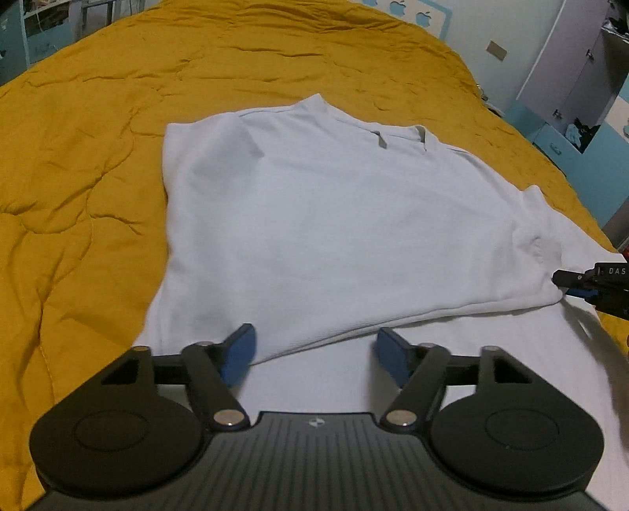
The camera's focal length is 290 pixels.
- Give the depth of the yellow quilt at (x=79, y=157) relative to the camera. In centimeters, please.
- 18.9 cm
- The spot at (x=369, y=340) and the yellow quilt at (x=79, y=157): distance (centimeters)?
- 28.5 cm
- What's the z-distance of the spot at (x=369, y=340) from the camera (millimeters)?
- 160 mm
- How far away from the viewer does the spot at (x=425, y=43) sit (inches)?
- 43.8 in
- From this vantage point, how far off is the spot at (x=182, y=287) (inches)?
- 5.7 in
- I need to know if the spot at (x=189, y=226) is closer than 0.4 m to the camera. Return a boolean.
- true
